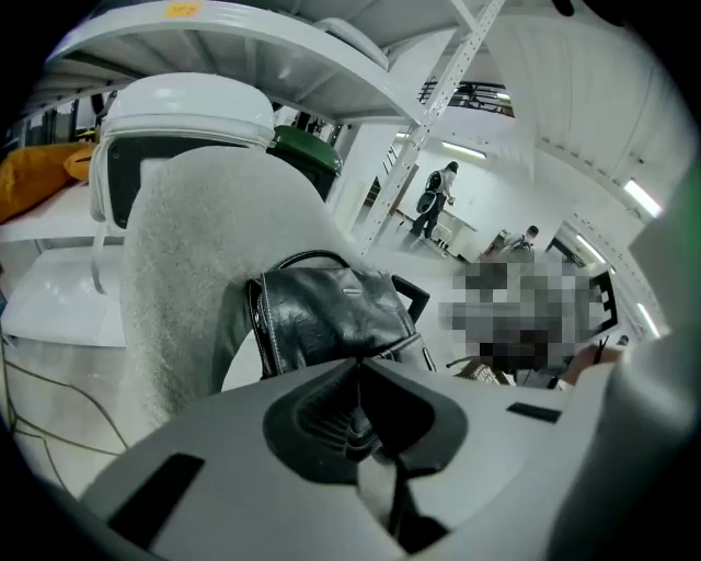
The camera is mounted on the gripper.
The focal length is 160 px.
camera to the point at (366,282) longer than camera to the point at (276,203)? Return a boolean.

True

How far does the camera sit from the point at (252,146) in millimeters?

187 mm.

Quick one: how much further out is the point at (413,271) than the point at (386,304) in millimeters?

1782 mm.

Estimate the distance between the camera and the point at (473,228). Answer in millimeters.

3289 mm.

How far is the point at (413,271) to the point at (366,282) in millimeters?

1932 mm.

How far away from the viewer does the point at (252,236) sit in millimeters?

200 mm.

